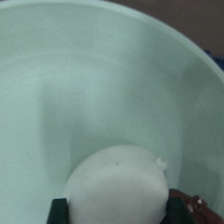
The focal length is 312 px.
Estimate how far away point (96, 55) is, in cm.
15.5
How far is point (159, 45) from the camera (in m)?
0.142
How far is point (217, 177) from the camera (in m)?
0.167
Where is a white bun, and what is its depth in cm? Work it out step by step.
Location: (116, 205)
Edges: (68, 205), (165, 205)
Apparent size = 165 - 68 = 97 px
Actual size ≈ 4.6 cm
Depth = focal length × actual size / apparent size = 312 × 4.6 / 97 = 14.8 cm
